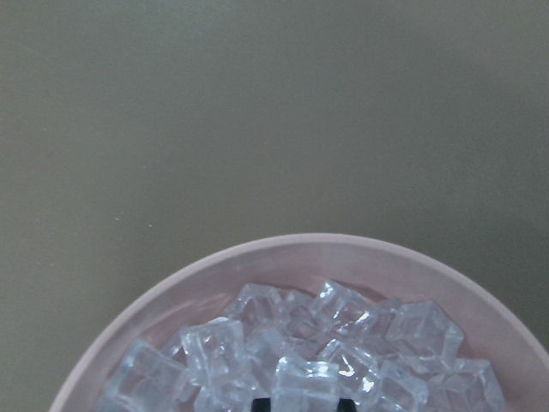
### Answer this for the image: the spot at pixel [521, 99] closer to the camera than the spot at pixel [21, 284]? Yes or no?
no

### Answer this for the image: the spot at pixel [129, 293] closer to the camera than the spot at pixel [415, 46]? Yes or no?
yes

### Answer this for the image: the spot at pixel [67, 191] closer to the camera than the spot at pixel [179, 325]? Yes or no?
no

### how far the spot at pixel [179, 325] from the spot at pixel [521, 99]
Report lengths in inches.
10.3 inches

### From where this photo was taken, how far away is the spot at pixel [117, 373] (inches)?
6.5 inches

